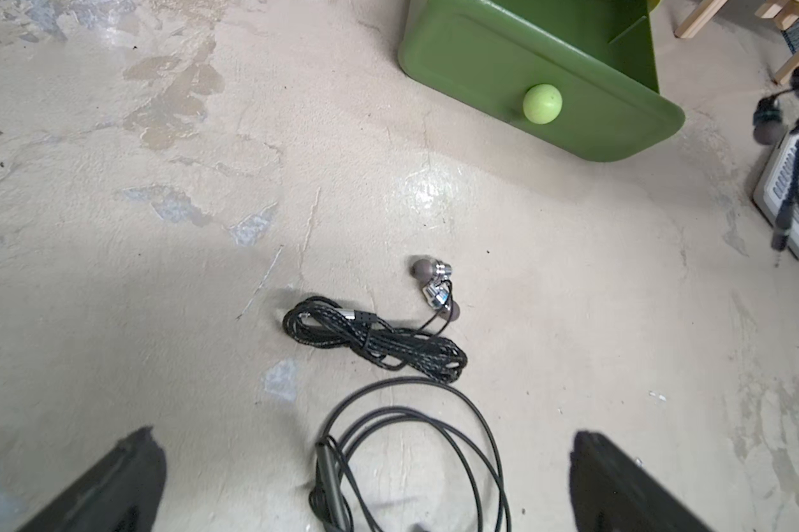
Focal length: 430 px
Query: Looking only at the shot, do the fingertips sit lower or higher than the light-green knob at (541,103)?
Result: lower
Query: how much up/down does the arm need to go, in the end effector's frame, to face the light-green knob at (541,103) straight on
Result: 2.3 cm up
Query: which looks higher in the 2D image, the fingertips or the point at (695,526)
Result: the fingertips
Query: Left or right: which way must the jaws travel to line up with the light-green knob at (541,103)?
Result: right
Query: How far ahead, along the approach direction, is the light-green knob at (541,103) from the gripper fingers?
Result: 20.8 cm
